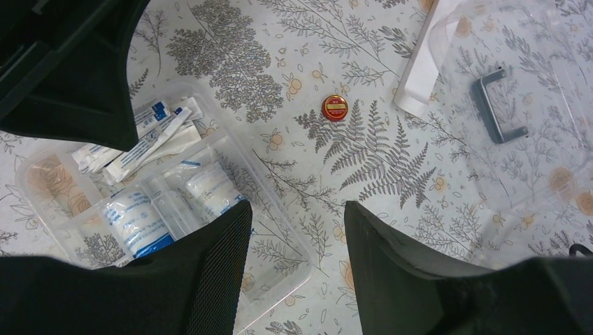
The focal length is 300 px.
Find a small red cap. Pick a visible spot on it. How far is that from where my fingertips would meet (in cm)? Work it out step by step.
Where the fingertips would meet: pixel (297, 208), depth: about 14.9 cm
Small red cap: pixel (335, 107), depth: about 29.8 cm
Ahead = object depth - fingertip depth = 29.8 - 14.9 = 14.9 cm
Right of the fingertips: about 3.6 cm
Down from the fingertips: about -8.1 cm
Distance = sqrt(ahead^2 + right^2 + down^2) = sqrt(14.9^2 + 3.6^2 + (-8.1)^2) = 17.3 cm
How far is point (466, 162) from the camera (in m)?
0.330
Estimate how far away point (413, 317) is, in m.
0.062
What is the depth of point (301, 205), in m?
0.287
